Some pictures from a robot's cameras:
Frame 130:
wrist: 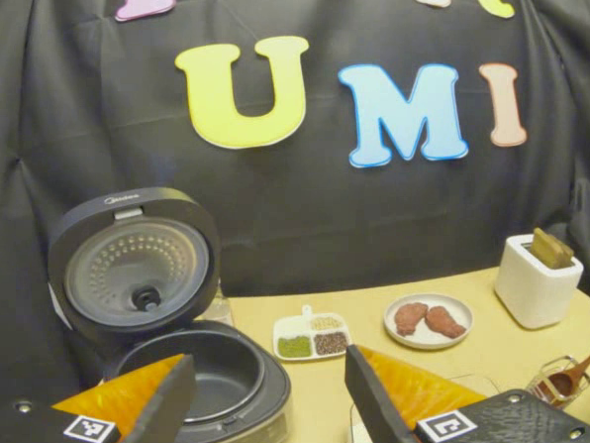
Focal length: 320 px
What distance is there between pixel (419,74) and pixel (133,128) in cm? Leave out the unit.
82.5
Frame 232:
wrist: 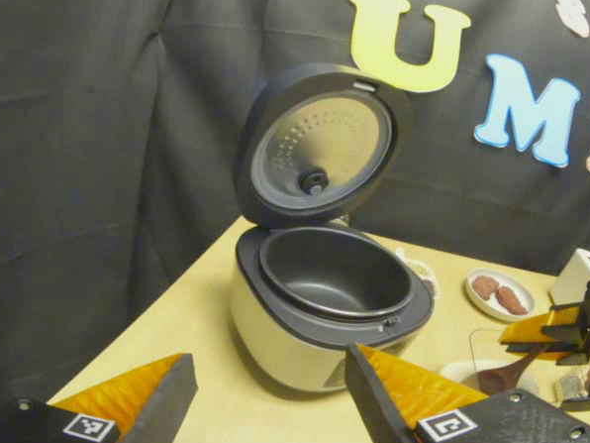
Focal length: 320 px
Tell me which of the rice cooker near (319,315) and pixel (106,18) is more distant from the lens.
pixel (106,18)
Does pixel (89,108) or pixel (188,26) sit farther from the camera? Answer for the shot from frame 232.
pixel (188,26)
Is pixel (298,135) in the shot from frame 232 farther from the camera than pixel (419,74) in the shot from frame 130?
no
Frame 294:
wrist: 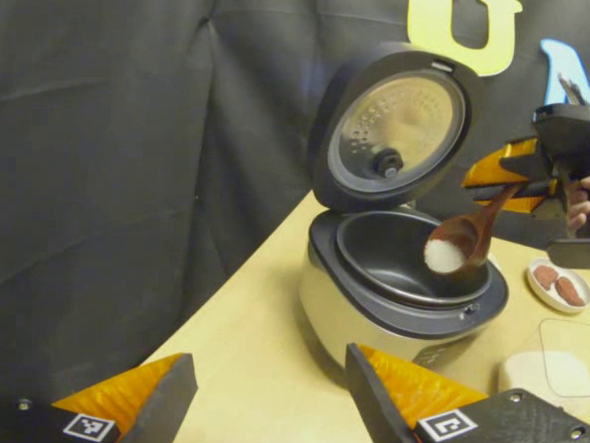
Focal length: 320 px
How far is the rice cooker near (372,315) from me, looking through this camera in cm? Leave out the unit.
30.2
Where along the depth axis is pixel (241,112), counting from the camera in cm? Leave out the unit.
86.3
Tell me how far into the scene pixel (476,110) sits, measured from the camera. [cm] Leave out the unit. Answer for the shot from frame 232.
75.8
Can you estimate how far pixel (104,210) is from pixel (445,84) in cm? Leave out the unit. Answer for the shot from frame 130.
92.6
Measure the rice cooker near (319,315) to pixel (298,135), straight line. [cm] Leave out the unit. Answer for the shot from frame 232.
25.4
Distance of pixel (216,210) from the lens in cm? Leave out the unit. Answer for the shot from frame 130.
81.7
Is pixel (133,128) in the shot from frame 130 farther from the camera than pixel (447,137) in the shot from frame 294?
yes
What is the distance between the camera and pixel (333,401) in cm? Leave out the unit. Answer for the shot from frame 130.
47.9
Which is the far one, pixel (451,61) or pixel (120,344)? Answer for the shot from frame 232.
pixel (451,61)
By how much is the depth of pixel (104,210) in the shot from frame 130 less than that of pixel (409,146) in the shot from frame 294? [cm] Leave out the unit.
11.9
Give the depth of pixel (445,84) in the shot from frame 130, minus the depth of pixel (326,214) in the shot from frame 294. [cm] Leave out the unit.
30.6
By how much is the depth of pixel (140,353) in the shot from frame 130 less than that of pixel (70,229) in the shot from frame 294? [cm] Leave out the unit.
17.6
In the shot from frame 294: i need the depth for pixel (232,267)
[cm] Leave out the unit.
114.2
